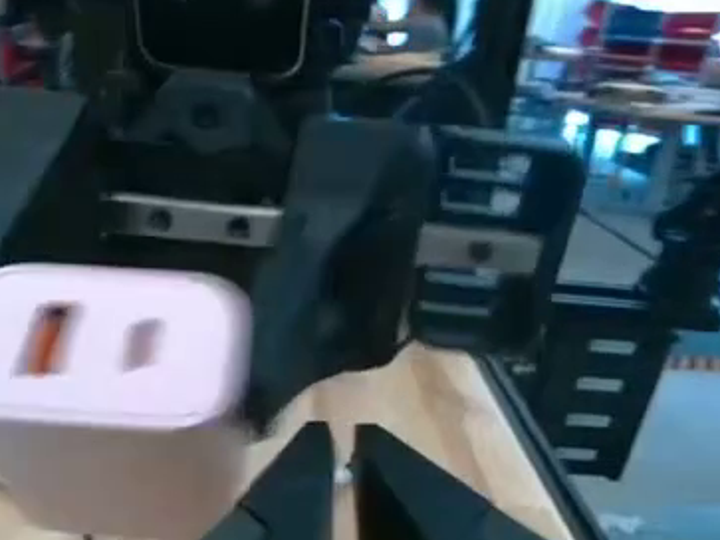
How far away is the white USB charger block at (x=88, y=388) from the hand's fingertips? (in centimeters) Distance from the claw tips to the white USB charger block at (x=88, y=388) is estimated at 4.5 cm.
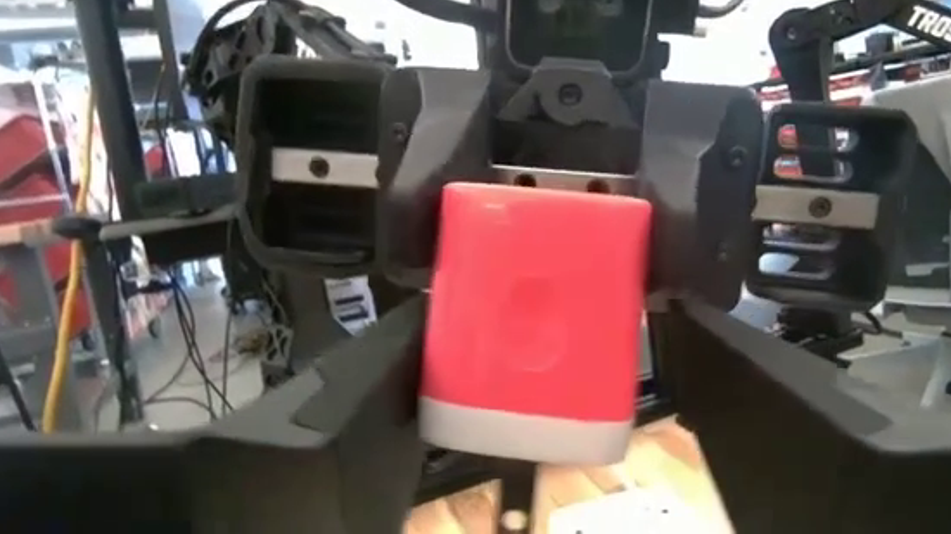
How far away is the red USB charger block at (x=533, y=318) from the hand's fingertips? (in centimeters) Distance from the claw tips to the red USB charger block at (x=533, y=318) is estimated at 2.5 cm.
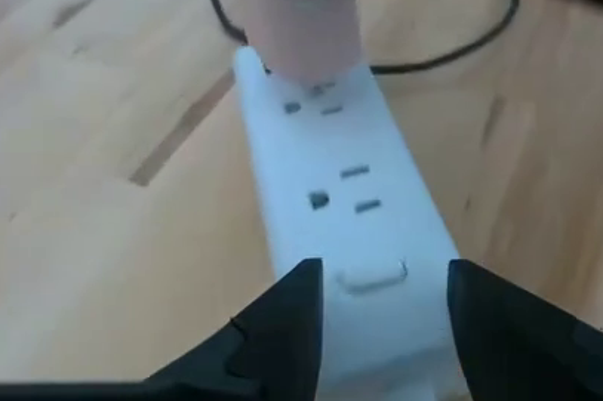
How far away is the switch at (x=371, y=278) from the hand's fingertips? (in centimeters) Distance from the claw tips to the switch at (x=371, y=278) is estimated at 0.5 cm.
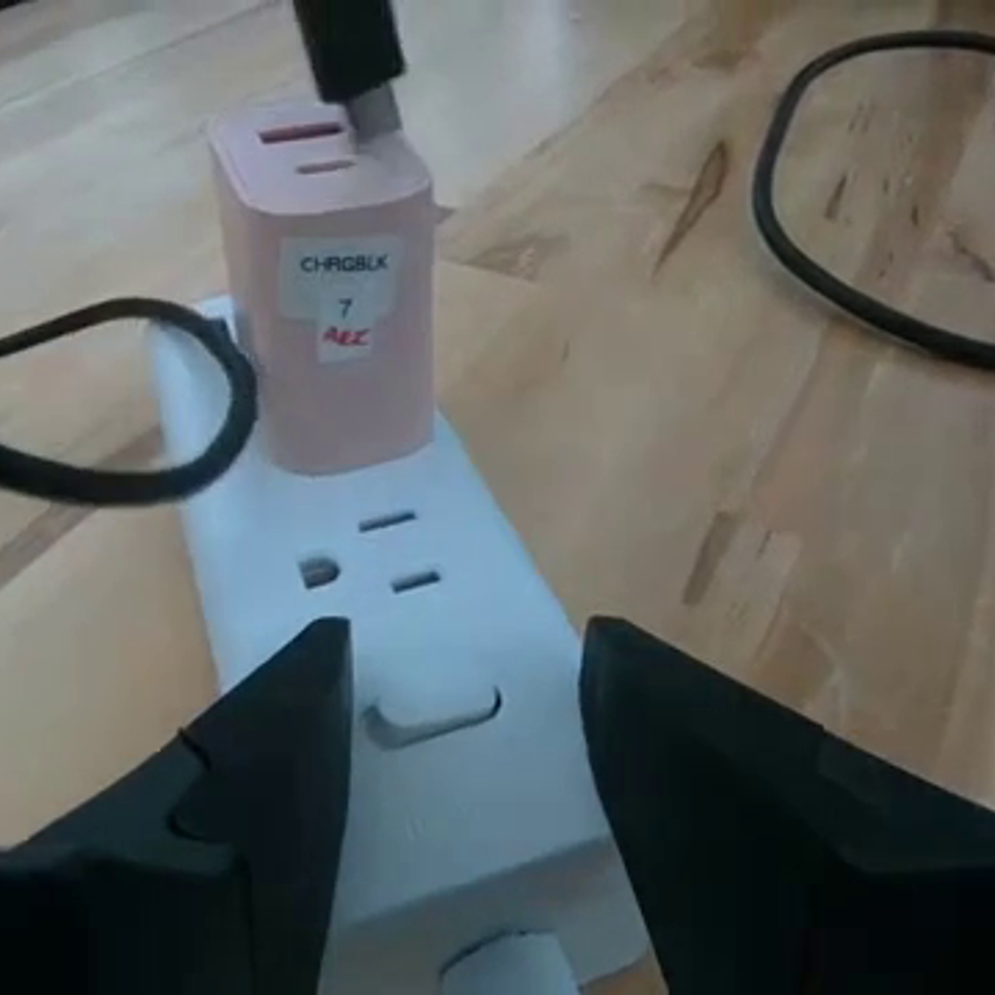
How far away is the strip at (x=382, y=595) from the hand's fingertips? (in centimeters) Distance from the claw tips to the strip at (x=382, y=595) is estimated at 1.8 cm.
